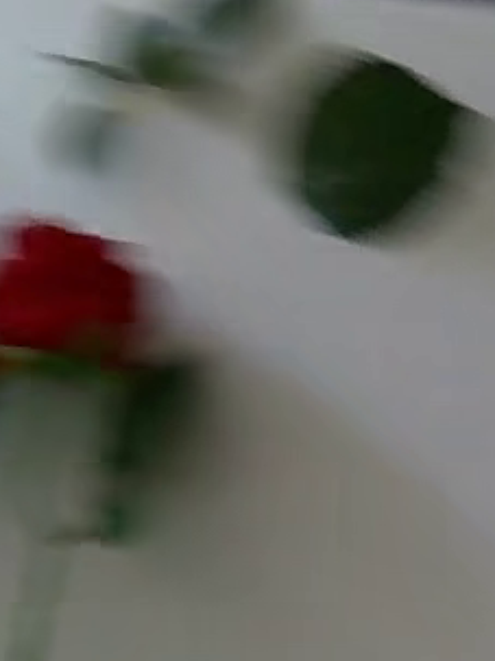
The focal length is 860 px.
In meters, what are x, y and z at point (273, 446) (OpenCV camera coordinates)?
(0.013, 0.056, 0.412)

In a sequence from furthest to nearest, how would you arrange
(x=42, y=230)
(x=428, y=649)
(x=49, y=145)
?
(x=49, y=145) > (x=42, y=230) > (x=428, y=649)

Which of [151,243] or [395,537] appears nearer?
[395,537]

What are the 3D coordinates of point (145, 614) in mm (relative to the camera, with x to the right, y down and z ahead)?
(-49, 135, 402)

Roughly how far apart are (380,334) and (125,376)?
0.135 meters

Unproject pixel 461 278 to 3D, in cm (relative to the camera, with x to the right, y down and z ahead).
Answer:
(10.3, -2.5, 41.3)

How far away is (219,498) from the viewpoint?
411 millimetres

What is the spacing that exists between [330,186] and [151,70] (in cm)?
14.8

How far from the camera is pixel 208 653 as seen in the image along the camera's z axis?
0.383 m

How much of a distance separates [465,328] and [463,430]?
5.0cm

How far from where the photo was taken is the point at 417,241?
428mm

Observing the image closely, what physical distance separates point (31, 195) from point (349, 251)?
0.198 metres

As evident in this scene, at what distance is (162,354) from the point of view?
453 mm

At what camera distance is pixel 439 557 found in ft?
1.194

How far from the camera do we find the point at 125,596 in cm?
40.9

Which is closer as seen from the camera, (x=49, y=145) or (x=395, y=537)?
(x=395, y=537)

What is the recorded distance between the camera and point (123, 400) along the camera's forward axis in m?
0.451

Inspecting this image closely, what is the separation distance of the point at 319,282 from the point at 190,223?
84 millimetres

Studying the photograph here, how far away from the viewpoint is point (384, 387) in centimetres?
40.4

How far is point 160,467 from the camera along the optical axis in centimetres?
42.9

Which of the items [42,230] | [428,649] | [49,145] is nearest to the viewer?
[428,649]

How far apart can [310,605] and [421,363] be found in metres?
0.125

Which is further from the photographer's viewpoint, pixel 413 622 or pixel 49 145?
pixel 49 145
